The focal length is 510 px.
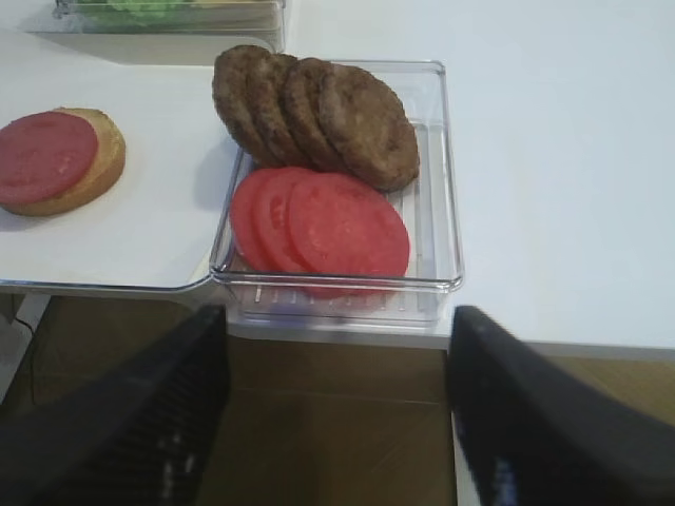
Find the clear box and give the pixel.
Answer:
(438, 189)

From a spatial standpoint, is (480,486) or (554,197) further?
(554,197)

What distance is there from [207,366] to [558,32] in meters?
0.500

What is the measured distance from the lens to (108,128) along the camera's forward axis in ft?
1.259

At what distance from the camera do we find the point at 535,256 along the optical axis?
332mm

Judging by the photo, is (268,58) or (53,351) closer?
(268,58)

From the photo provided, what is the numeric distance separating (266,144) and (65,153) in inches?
5.79

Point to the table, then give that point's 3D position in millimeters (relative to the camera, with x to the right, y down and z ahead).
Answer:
(571, 157), at (172, -59, 387)

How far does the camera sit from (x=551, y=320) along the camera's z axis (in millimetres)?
304

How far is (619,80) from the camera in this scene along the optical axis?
0.443 meters

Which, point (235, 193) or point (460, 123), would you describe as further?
point (460, 123)

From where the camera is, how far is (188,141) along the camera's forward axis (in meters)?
0.398

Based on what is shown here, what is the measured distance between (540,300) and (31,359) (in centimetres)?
127.2

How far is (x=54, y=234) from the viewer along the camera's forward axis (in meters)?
0.344

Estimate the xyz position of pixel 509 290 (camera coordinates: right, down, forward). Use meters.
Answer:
(0.104, 0.033, 0.317)

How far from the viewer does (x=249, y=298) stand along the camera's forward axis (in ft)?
0.978

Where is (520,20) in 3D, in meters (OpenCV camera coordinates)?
(0.174, -0.210, 0.502)

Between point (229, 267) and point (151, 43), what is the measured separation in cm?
26.8

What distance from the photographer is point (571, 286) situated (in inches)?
12.55
